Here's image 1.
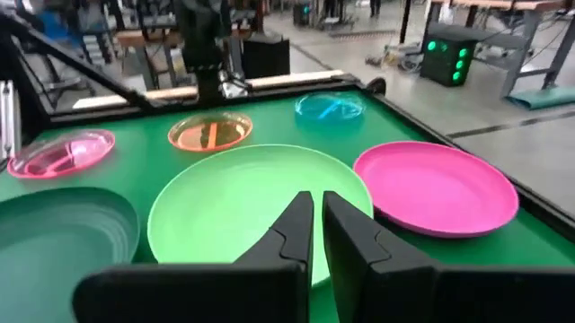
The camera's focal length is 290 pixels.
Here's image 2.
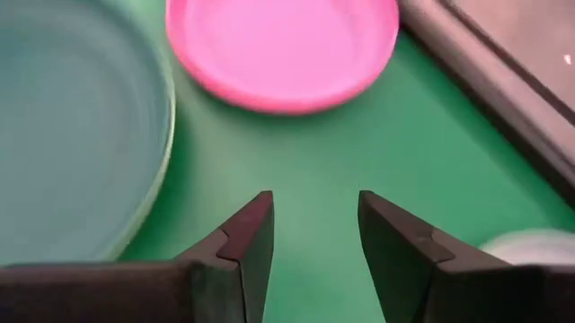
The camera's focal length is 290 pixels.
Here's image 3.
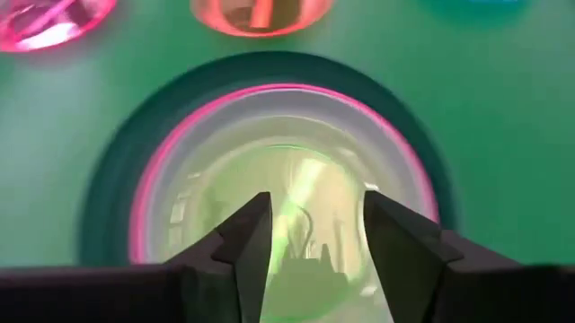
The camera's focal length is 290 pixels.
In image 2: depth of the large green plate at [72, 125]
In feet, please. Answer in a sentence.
Relative to the camera, the large green plate at [72, 125] sits at a depth of 0.7 ft.
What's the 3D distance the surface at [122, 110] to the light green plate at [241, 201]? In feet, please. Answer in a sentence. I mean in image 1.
Between the surface at [122, 110] and the light green plate at [241, 201], the distance is 1.4 ft.
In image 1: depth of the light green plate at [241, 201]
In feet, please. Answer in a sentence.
The estimated depth of the light green plate at [241, 201] from the camera is 1.2 ft.
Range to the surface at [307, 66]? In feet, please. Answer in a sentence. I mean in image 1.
Looking through the camera, the surface at [307, 66] is about 11.0 ft away.
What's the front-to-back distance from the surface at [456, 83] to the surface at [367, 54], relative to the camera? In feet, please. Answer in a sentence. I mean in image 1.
Along the optical axis, the surface at [367, 54] is offset behind the surface at [456, 83] by 2.5 ft.
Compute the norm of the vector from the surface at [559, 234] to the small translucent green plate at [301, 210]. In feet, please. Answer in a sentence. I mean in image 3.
The distance separating the surface at [559, 234] and the small translucent green plate at [301, 210] is roughly 0.6 ft.
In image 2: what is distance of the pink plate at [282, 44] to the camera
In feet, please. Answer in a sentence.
The distance from the camera to the pink plate at [282, 44] is 0.9 ft.
